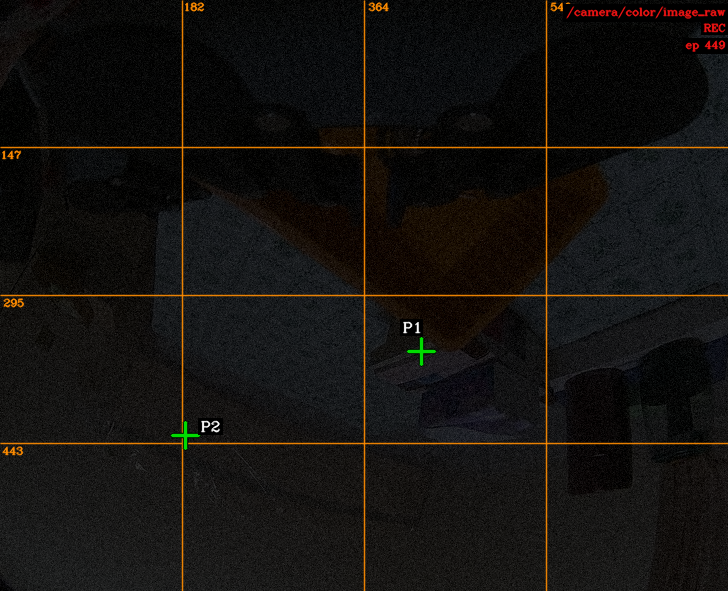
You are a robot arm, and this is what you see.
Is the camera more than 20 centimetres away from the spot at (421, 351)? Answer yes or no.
Yes.

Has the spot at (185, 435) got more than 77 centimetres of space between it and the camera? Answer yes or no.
Yes.

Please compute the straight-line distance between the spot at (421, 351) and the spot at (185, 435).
114.7 centimetres.

